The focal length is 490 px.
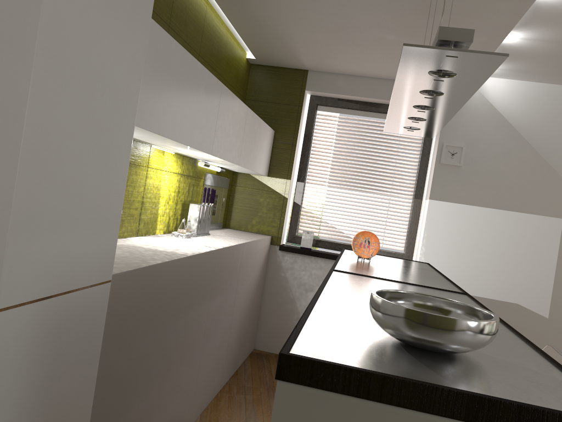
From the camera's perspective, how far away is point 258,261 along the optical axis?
415 cm

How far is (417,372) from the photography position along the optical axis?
988 mm

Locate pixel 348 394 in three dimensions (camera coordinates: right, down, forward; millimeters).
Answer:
(130, 351, 934)

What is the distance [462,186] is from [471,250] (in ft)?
1.83

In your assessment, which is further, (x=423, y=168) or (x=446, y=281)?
(x=423, y=168)

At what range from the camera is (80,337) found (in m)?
1.54

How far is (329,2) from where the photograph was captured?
297 cm

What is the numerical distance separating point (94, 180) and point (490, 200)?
3.58m

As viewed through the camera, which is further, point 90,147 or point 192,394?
point 192,394

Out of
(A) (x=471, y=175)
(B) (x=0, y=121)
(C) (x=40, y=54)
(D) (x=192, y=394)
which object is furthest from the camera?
(A) (x=471, y=175)

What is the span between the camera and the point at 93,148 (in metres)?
1.44

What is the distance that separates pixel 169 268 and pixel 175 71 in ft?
2.95

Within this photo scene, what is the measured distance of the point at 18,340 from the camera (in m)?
1.25

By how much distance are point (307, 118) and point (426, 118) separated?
2192 mm

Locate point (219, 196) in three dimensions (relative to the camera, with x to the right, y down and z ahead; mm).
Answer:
(-542, -128, 4276)

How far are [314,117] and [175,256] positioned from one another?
8.96 ft

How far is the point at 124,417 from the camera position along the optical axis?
1.98 meters

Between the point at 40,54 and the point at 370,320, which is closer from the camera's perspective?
the point at 40,54

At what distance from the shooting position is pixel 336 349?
1.06 meters

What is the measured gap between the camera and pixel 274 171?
4.59 meters

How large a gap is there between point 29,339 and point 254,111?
360 cm

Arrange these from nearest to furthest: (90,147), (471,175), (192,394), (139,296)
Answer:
(90,147) < (139,296) < (192,394) < (471,175)

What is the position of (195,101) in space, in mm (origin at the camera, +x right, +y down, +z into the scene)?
(-443, -568, 2524)
